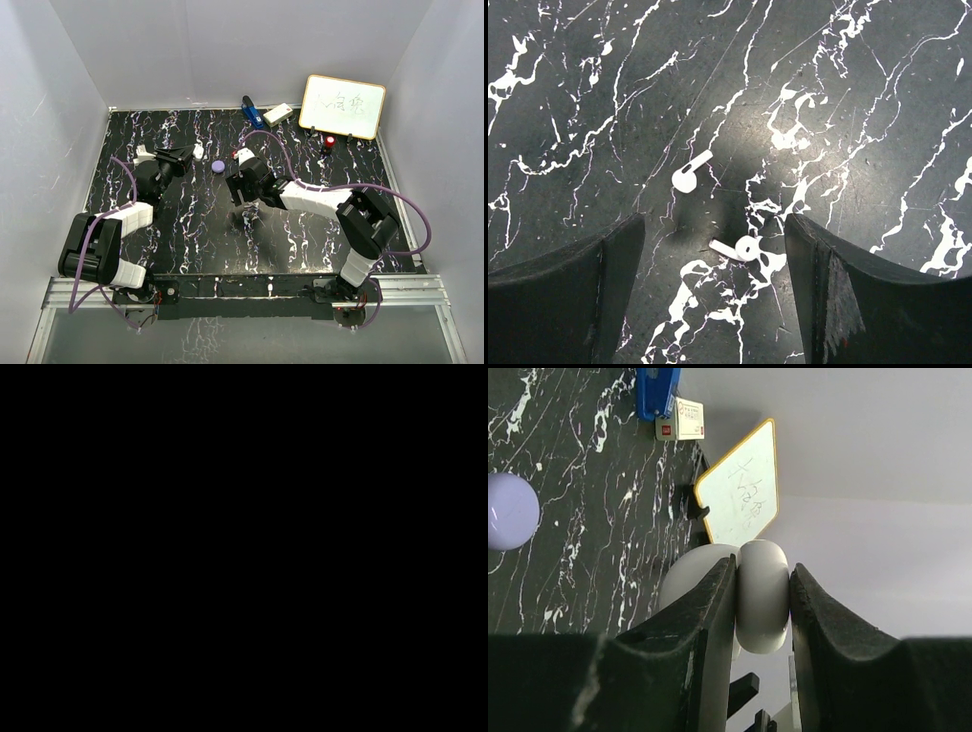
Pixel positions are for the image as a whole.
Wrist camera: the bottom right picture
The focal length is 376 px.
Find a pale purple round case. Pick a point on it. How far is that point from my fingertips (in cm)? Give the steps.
Where the fingertips would meet: pixel (762, 569), depth ≈ 14.9 cm
Pale purple round case: pixel (501, 511), depth ≈ 22.5 cm
Ahead = object depth − fingertip depth = 22.5 − 14.9 = 7.6 cm
Right of the fingertips ≈ -15.9 cm
Down from the fingertips ≈ -2.5 cm
Distance = √(ahead² + right² + down²) = √(7.6² + (-15.9)² + (-2.5)²) = 17.8 cm
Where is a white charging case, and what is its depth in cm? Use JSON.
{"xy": [759, 601], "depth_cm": 13.0}
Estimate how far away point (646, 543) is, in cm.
48.7
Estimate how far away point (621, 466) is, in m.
0.413
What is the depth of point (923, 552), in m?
0.874
